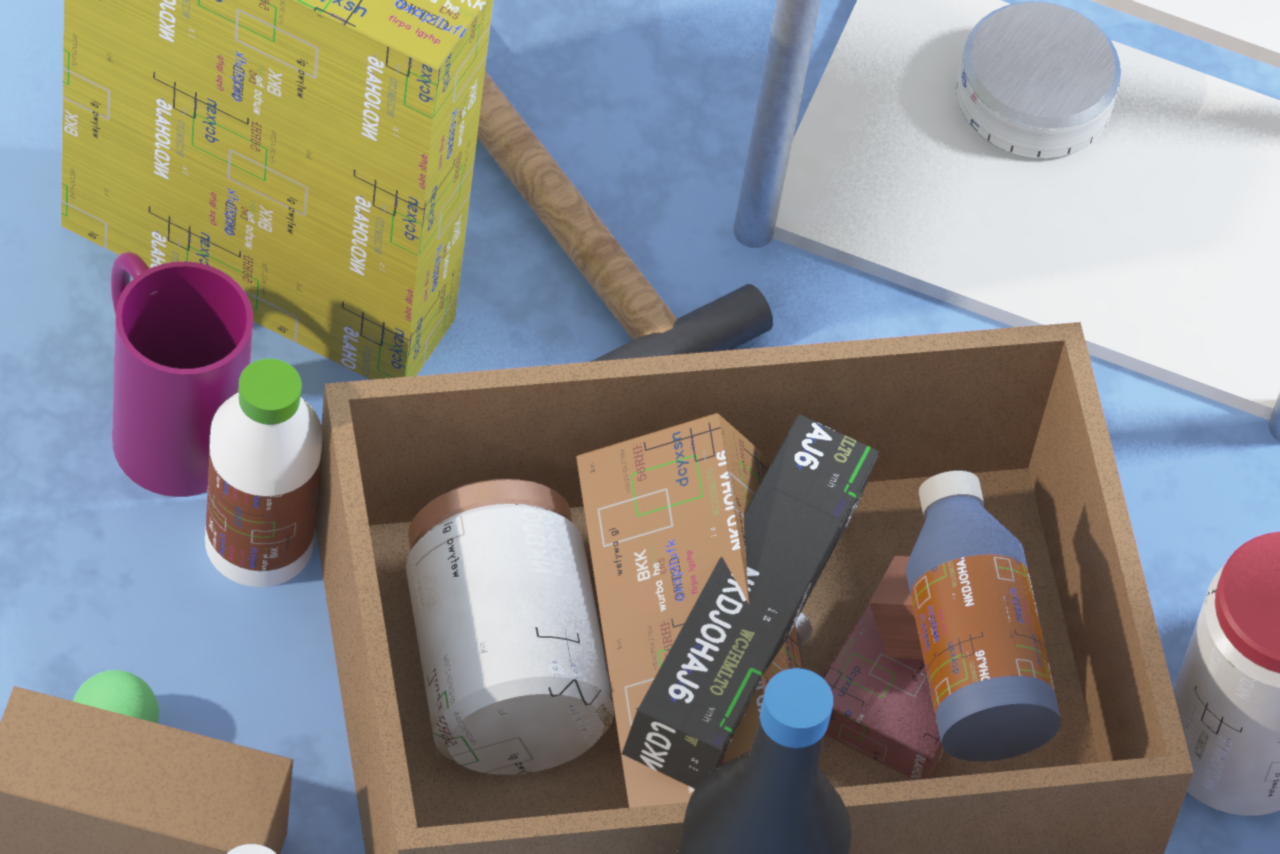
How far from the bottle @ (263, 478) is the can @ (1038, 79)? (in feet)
1.7 feet.

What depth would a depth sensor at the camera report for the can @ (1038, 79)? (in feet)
9.4 feet.

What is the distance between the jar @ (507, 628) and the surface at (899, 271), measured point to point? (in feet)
1.2 feet.

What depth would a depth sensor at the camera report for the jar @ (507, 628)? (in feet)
8.5 feet.

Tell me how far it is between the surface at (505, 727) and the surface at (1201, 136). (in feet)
1.8 feet.

